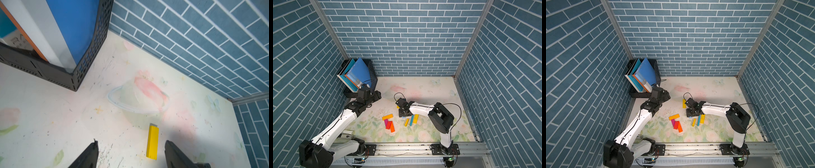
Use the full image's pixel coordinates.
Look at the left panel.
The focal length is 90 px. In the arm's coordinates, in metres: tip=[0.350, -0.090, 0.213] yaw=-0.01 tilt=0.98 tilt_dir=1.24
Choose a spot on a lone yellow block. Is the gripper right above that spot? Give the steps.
Lone yellow block: pixel (152, 143)
Where the gripper would land: (100, 138)
Offset right in the picture ≈ 0.161 m
Offset up in the picture ≈ -0.013 m
Picture right, in the arm's axes = (cos(yaw), sin(yaw)) = (cos(-0.01), sin(-0.01)) = (1.000, -0.010)
Picture up, in the arm's axes = (-sin(yaw), cos(yaw)) = (0.010, 1.000)
Move = offset right × picture right + offset up × picture up = 0.161 × (1.000, -0.010) + (-0.013) × (0.010, 1.000) = (0.161, -0.015) m
Goal = tip + move = (0.350, -0.090) + (0.161, -0.015) = (0.511, -0.105) m
Distance to move = √(0.161² + (-0.015)²) = 0.162 m
Lined up (within 0.02 m)? 0.162 ≥ 0.02, so no
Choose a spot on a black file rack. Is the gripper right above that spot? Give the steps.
Black file rack: pixel (90, 58)
Where the gripper would land: (100, 138)
Offset right in the picture ≈ -0.066 m
Offset up in the picture ≈ 0.213 m
Picture right, in the arm's axes = (cos(yaw), sin(yaw)) = (cos(-0.01), sin(-0.01)) = (1.000, -0.010)
Picture up, in the arm's axes = (-sin(yaw), cos(yaw)) = (0.010, 1.000)
Move = offset right × picture right + offset up × picture up = -0.066 × (1.000, -0.010) + 0.213 × (0.010, 1.000) = (-0.064, 0.214) m
Goal = tip + move = (0.350, -0.090) + (-0.064, 0.214) = (0.286, 0.124) m
Distance to move = √((-0.064)² + 0.214²) = 0.223 m
Lined up (within 0.02 m)? 0.223 ≥ 0.02, so no
